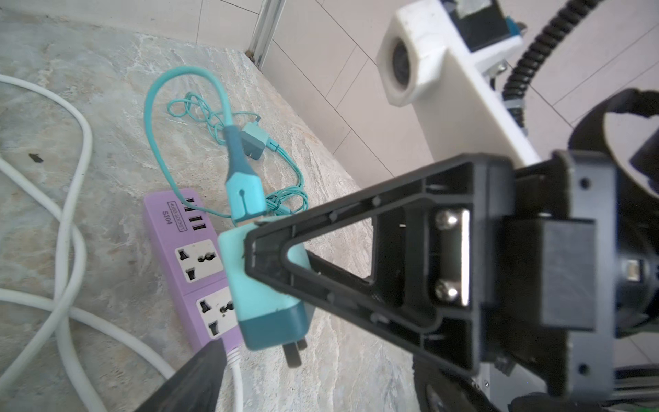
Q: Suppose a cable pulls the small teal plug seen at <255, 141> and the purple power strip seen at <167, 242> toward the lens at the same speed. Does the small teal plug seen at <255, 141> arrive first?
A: No.
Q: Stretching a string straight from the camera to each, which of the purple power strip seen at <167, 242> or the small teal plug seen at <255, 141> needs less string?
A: The purple power strip.
